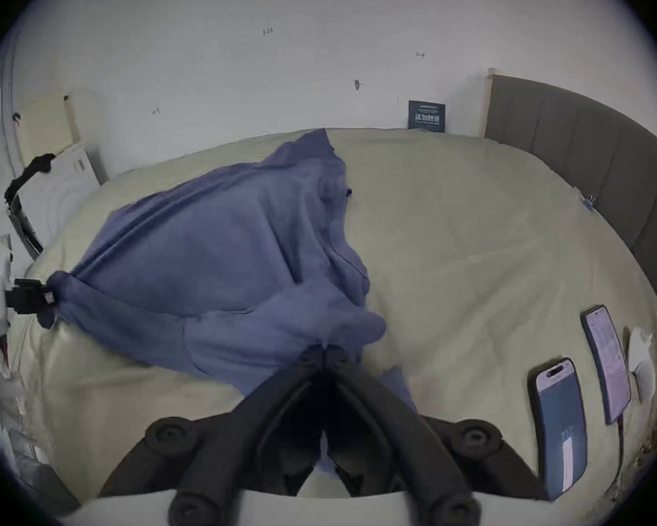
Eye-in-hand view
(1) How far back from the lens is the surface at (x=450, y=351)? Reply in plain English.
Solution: It's about 16.0 cm away.
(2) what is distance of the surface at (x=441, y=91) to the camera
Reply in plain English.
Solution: Maybe 65.5 cm.
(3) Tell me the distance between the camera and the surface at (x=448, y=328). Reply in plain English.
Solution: The camera is 17.3 cm from the surface at (x=448, y=328).
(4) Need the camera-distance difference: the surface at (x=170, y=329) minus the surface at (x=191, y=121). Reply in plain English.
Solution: Roughly -57.9 cm.
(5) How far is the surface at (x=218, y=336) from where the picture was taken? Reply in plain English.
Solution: The depth is 14.8 cm.
